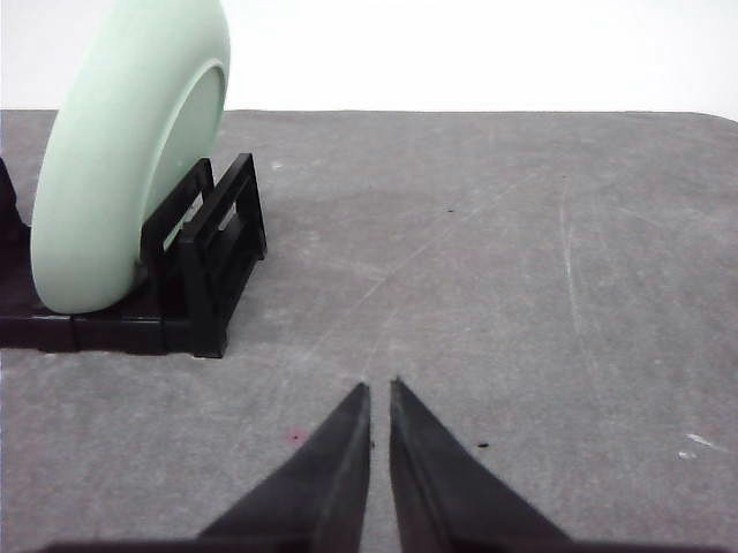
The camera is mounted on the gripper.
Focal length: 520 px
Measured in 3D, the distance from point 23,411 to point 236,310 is 122 millimeters.
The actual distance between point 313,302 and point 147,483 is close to 145 millimeters.
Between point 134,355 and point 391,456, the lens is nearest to point 391,456.
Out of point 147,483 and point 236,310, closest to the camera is point 147,483.
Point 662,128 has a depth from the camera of 628 millimeters.
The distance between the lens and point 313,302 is 340 millimeters.
